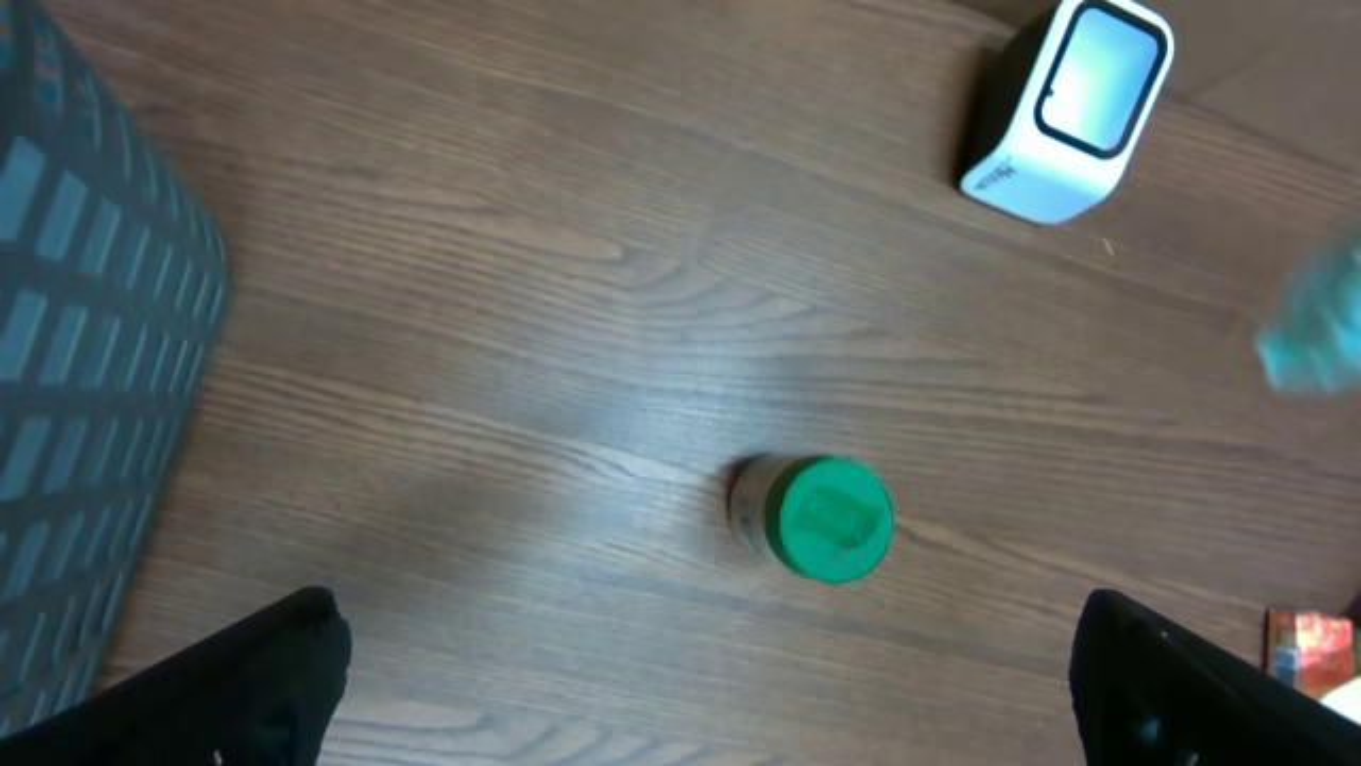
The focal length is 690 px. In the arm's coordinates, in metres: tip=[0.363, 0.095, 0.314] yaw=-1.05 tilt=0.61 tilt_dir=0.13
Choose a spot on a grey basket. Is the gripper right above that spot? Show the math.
Grey basket: at (111, 237)
Spot straight below the gripper: (542, 496)
Error right in the image ≈ -0.152 m
Error up in the image ≈ 0.093 m
Image right, in the arm's axes = (cos(yaw), sin(yaw)) = (cos(-1.05), sin(-1.05)) = (0.498, -0.867)
Image up, in the arm's axes = (-sin(yaw), cos(yaw)) = (0.867, 0.498)
Move = error right × image right + error up × image up = -0.152 × (0.498, -0.867) + 0.093 × (0.867, 0.498) = (0.005, 0.178) m
Goal = tip + move = (0.363, 0.095) + (0.005, 0.178) = (0.368, 0.273) m
Distance to move = √(0.005² + 0.178²) = 0.178 m
Lined up (within 0.02 m)? 0.178 ≥ 0.02, so no
